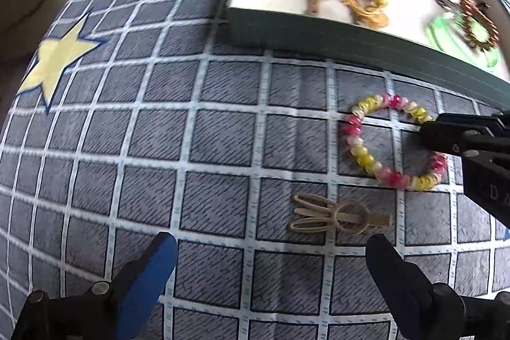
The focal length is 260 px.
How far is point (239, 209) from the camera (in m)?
0.14
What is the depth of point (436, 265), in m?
0.13
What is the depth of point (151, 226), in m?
0.14
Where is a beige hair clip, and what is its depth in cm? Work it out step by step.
Position in the image: (334, 217)
Edge pixels: (338, 232), (342, 199)
Size in the image = √((342 - 338)² + (232 - 199)²) = 33 px
Actual size ≈ 1.8 cm
Depth = focal length · actual size / size in the image = 260 · 1.8 / 33 = 14.2 cm
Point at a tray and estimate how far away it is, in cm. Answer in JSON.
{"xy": [371, 46], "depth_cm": 16.3}
